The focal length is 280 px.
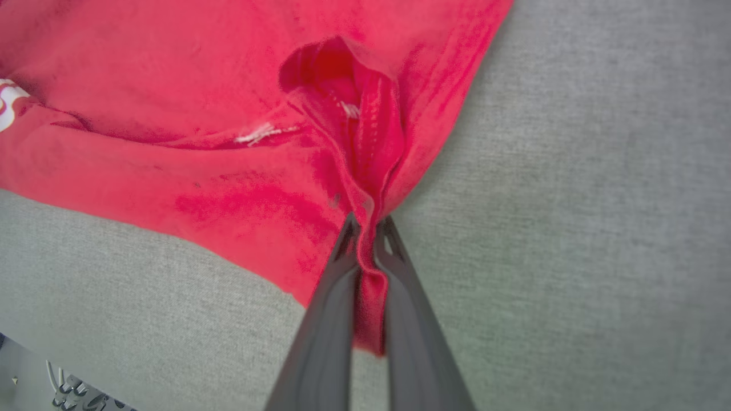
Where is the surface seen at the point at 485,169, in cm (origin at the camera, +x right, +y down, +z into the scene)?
(4.9, -1.3, 11.2)

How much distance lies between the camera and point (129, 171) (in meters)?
0.149

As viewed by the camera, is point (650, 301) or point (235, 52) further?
point (235, 52)

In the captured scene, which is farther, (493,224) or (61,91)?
(61,91)

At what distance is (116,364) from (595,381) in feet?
0.843

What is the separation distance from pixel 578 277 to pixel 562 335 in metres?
0.024

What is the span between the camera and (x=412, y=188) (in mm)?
115

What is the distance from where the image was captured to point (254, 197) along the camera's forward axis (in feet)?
0.443

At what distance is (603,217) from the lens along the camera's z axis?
103 millimetres

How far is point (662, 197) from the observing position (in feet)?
0.325

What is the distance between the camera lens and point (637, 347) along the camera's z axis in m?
0.100

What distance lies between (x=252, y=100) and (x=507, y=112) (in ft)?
0.382

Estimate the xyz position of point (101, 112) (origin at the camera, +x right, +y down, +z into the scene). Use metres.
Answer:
(-0.158, -0.054, 0.161)

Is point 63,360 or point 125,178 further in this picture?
point 63,360

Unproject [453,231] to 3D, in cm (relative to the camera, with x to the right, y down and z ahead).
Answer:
(3.7, 1.2, 11.4)

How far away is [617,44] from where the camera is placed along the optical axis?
0.105 m

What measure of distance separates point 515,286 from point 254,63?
0.157 metres

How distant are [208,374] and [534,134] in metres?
0.198

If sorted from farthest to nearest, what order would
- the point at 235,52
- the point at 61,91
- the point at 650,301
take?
the point at 61,91, the point at 235,52, the point at 650,301

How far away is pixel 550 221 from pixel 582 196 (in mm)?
15

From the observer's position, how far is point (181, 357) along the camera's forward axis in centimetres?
15.3

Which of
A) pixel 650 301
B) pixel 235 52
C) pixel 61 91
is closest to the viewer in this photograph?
pixel 650 301

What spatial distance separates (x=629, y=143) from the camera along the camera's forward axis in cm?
10.2
